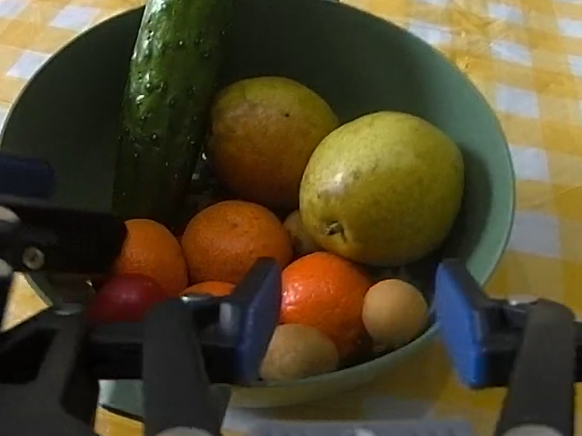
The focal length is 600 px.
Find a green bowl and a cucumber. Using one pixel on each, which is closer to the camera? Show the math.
Green bowl: at (362, 63), depth ~ 28.5 cm
Cucumber: at (178, 56), depth ~ 23.6 cm
Comparison: 23.6 < 28.5
Closer: cucumber
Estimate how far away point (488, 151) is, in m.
0.23
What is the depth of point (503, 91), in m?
0.39
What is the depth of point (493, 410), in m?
0.23
